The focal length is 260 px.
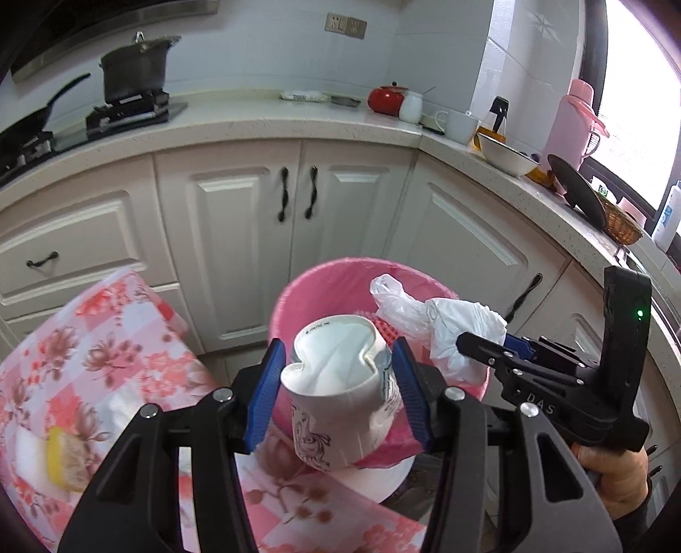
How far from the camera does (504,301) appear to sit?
45.5 cm

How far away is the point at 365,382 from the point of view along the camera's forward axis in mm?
107

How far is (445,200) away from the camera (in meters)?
0.559

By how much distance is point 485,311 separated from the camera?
0.681 ft

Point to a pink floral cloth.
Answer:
[105,362]

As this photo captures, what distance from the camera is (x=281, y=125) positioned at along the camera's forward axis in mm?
404

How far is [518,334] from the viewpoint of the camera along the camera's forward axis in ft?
1.423

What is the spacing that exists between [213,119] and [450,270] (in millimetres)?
596

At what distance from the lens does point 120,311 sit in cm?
27.8

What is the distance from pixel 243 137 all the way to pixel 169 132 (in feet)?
0.446

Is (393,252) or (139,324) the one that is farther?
(393,252)

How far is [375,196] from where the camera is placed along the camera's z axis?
0.648 m

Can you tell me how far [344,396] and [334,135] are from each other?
1.598ft

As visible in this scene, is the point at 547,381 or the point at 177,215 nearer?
the point at 547,381

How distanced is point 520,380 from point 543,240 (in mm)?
367

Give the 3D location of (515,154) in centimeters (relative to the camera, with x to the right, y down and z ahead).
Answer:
(32.1, -23.0, 35.9)

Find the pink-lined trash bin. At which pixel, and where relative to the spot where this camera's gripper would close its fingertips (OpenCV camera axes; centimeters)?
(323,280), offset (-1.9, -3.4, 19.6)

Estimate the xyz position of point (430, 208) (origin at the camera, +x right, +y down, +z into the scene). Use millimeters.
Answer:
(226, -177, 605)

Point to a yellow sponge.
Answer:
(64, 459)

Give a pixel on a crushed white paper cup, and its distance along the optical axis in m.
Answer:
[341,391], 0.106 m

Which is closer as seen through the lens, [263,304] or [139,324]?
[139,324]
